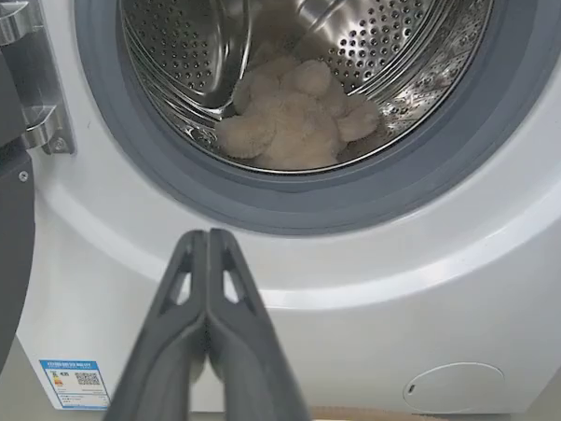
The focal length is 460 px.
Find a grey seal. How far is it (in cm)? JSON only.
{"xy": [320, 208], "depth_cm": 40.9}
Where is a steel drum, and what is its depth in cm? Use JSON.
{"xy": [366, 12], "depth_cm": 64.6}
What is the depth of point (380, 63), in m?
0.682
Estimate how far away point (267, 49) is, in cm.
68.1
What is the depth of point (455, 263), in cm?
41.5
